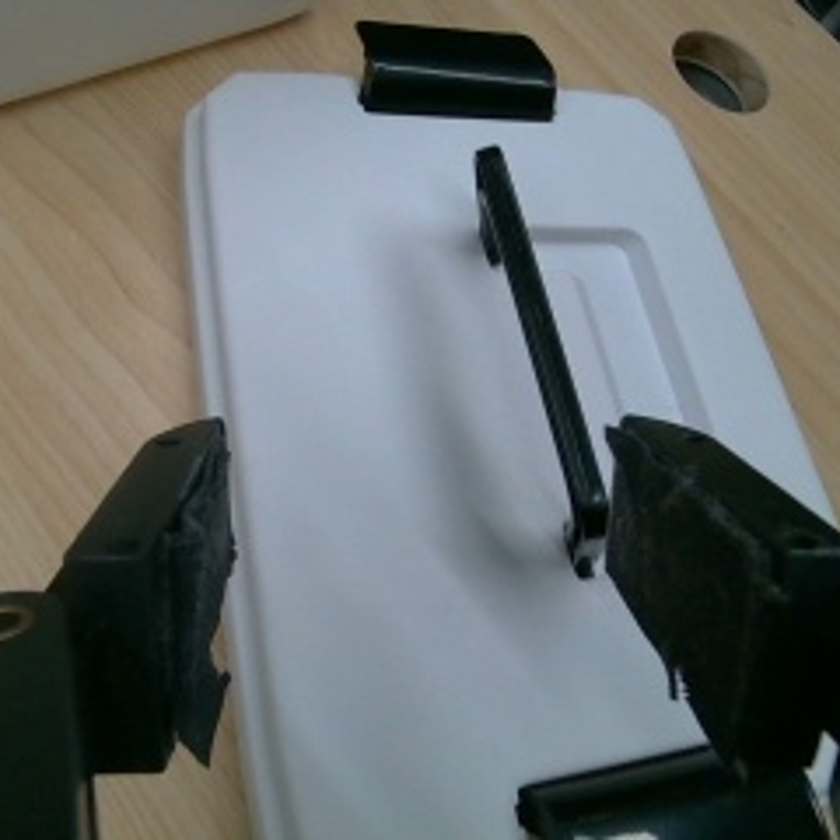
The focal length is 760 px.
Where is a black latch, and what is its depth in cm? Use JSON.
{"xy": [456, 68], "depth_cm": 25.1}
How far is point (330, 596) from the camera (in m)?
0.179
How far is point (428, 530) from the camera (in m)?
0.192
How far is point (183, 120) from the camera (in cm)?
26.0
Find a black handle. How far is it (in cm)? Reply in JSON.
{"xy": [537, 358], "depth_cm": 17.9}
